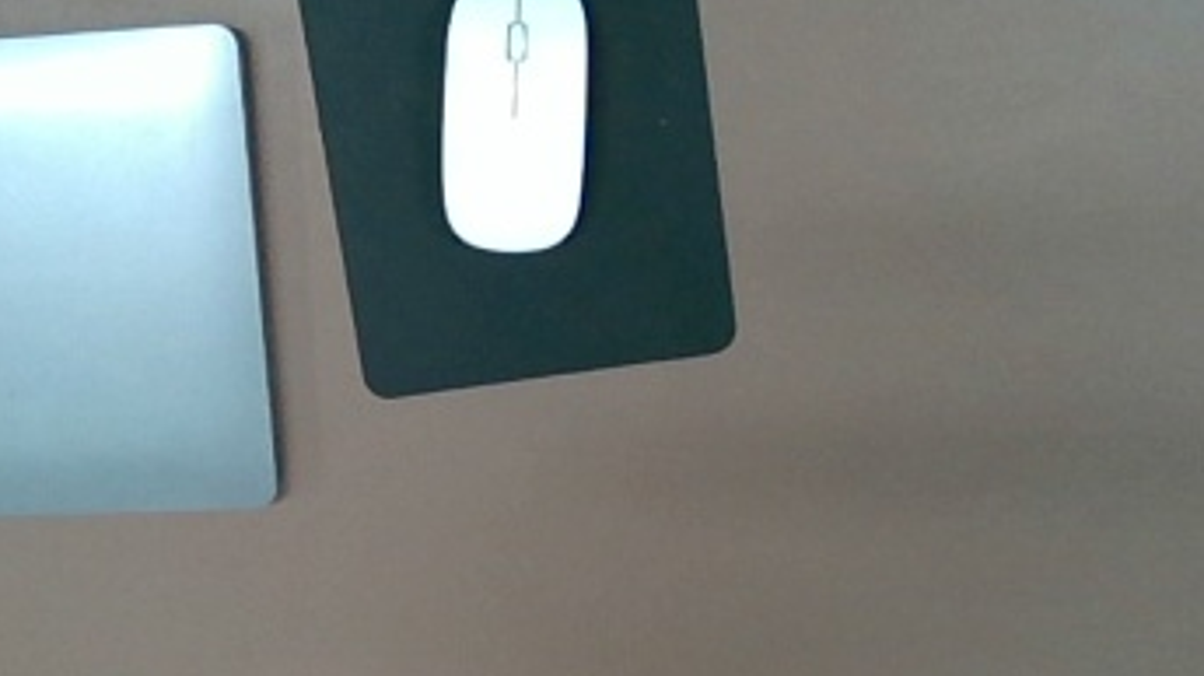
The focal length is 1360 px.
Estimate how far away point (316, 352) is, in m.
0.603
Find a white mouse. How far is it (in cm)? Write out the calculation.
Pixel: (516, 54)
Edge pixels: (446, 112), (586, 112)
Apparent span = 586 - 446 = 140 px
Actual span: about 5.7 cm
Distance from the camera = focal length * actual span / apparent span = 1360 * 5.7 / 140 = 55.4 cm
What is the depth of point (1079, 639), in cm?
60.9
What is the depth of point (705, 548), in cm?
61.1
